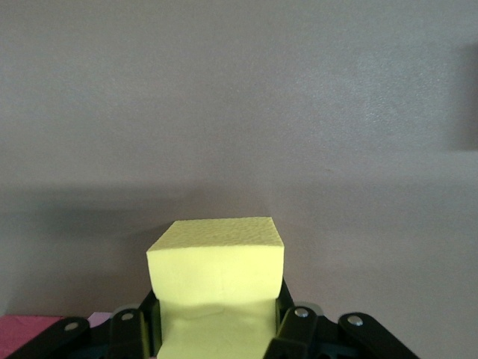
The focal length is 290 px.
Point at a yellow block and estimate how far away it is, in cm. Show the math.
Pixel: (216, 268)
Endpoints: (152, 288), (279, 288)
Span in pixels = 279 - 152 = 127 px
Physical span ~ 5.4 cm
Distance = focal length * physical span / span in pixels = 290 * 5.4 / 127 = 12.3 cm
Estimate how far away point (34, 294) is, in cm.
18.9
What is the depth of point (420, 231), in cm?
18.2
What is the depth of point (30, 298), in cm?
19.0
